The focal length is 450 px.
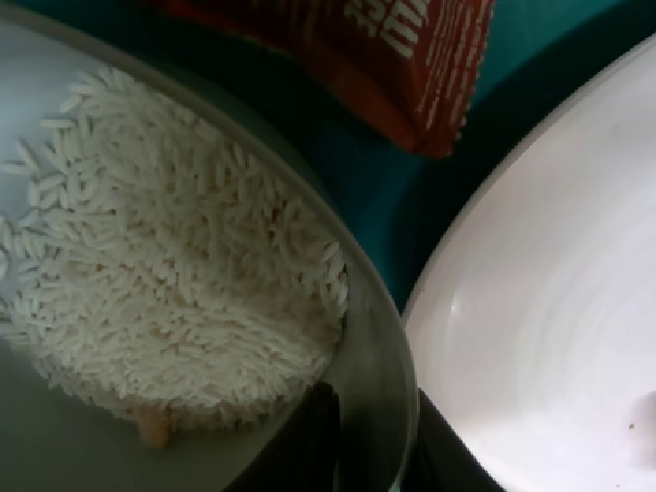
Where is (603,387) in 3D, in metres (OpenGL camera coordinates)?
(0.077, -0.040, -0.117)

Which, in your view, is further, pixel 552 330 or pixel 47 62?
pixel 552 330

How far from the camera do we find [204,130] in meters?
0.090

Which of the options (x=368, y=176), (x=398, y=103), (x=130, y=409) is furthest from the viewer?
(x=130, y=409)

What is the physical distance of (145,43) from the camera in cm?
8.9

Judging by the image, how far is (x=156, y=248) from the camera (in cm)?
10.2

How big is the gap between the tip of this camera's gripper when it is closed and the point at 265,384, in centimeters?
3.0

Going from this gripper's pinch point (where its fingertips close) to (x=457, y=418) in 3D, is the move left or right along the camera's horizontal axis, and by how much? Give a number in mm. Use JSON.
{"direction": "right", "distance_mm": 30}

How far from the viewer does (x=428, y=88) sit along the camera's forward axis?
0.243ft

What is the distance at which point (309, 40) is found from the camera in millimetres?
78

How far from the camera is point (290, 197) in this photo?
9.3 cm

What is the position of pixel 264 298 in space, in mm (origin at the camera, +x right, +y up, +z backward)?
(-14, -12, -104)

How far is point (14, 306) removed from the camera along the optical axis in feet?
0.365

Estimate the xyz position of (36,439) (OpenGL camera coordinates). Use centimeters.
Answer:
(-7.2, -4.8, -11.6)

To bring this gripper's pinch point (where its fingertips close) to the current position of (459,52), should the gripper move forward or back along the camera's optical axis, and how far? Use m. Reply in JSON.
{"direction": "back", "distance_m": 0.021}

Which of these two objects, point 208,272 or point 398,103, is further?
point 208,272

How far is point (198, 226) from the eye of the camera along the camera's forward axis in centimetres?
9.9

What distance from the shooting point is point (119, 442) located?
12.1 centimetres

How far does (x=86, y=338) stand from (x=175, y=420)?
31 mm

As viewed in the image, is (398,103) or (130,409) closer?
(398,103)

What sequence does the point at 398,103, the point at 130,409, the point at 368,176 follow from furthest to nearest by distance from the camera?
the point at 130,409, the point at 368,176, the point at 398,103

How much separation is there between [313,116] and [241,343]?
56 millimetres

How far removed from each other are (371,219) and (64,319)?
77 mm

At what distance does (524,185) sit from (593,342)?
0.052 meters

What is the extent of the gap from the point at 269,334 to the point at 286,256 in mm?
21

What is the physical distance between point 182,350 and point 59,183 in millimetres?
46

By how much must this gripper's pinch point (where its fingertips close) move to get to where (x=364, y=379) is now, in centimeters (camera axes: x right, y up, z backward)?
(0.0, 0.6, 0.2)
